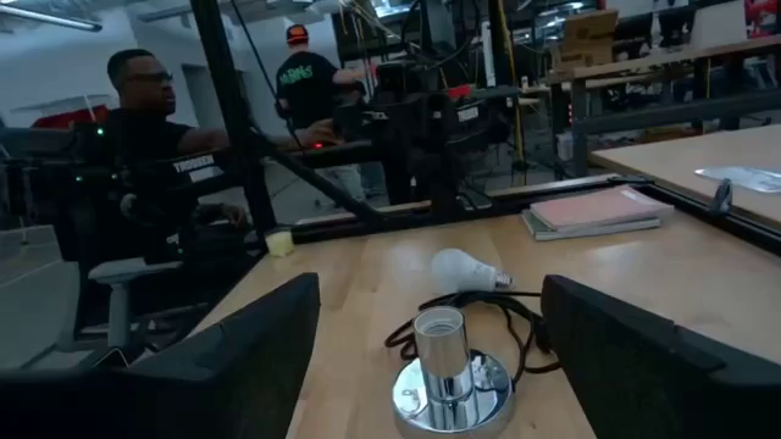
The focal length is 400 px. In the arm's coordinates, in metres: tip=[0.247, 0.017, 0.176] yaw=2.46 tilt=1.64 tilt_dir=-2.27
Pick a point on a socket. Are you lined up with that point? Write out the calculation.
Socket: at (446, 373)
Where the gripper would land, going straight down: below the picture
Gap right in the picture ≈ 0.003 m
Gap up in the picture ≈ 0.144 m
Picture right, in the arm's axes = (cos(yaw), sin(yaw)) = (cos(2.46), sin(2.46)) = (-0.777, 0.630)
Picture up, in the arm's axes = (-sin(yaw), cos(yaw)) = (-0.630, -0.777)
Move = gap right · picture right + gap up · picture up = 0.003 · (-0.777, 0.630) + 0.144 · (-0.630, -0.777) = (-0.093, -0.110) m
New position = tip + move = (0.247, 0.017) + (-0.093, -0.110) = (0.154, -0.093) m
Length of the move = √((-0.093)² + (-0.110)²) = 0.144 m
Lined up (within 0.02 m)? 0.144 ≥ 0.02, so no
